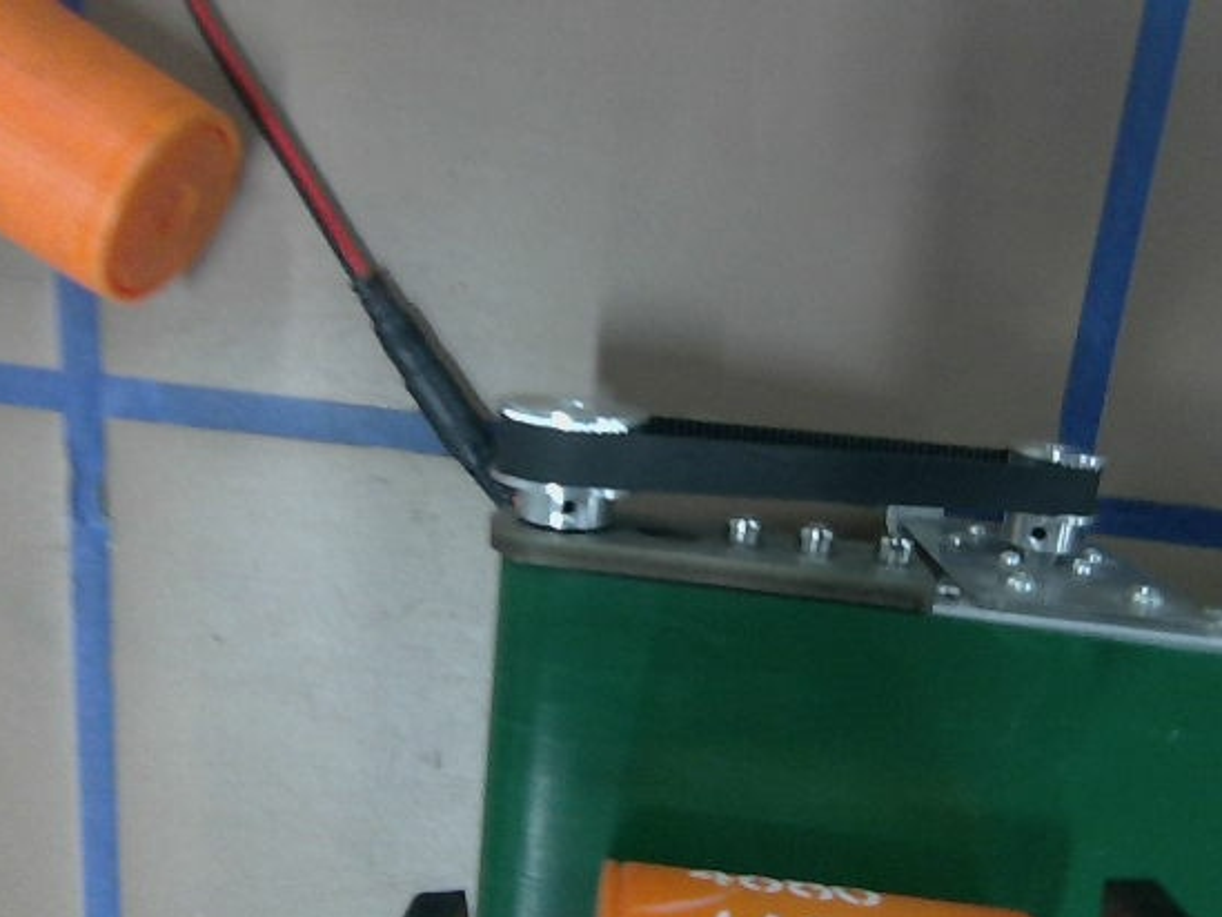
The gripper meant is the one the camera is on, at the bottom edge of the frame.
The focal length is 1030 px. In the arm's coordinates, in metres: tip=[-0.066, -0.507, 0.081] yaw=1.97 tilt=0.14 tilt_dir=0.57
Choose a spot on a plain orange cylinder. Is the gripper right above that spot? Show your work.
Plain orange cylinder: pixel (107, 168)
Going straight down, the gripper lands at: (757, 792)
Gap right in the image ≈ -0.120 m
Gap up in the image ≈ 0.117 m
Image right, in the arm's axes = (cos(yaw), sin(yaw)) = (cos(1.97), sin(1.97)) = (-0.389, 0.921)
Image up, in the arm's axes = (-sin(yaw), cos(yaw)) = (-0.921, -0.389)
Move = gap right × image right + gap up × image up = -0.120 × (-0.389, 0.921) + 0.117 × (-0.921, -0.389) = (-0.061, -0.156) m
Goal = tip + move = (-0.066, -0.507) + (-0.061, -0.156) = (-0.127, -0.663) m
Length of the move = √((-0.061)² + (-0.156)²) = 0.168 m
Lined up (within 0.02 m)? 0.168 ≥ 0.02, so no
